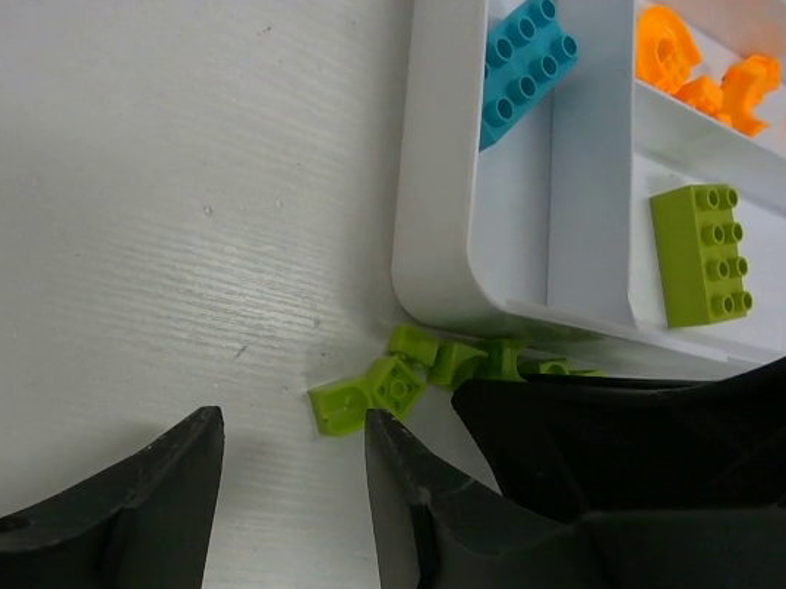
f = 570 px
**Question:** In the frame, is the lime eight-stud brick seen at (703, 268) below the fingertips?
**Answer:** No.

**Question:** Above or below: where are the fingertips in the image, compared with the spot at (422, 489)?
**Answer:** The fingertips appear above the spot at (422, 489) in the image.

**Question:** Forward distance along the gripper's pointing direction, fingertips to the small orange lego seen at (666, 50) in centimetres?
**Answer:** About 20.3 cm along the axis.

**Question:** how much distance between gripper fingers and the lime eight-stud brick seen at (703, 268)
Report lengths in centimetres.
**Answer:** About 21.2 cm from the lime eight-stud brick seen at (703, 268).

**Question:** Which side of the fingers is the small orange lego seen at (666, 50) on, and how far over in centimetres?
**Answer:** Maybe 17.1 cm to the right.

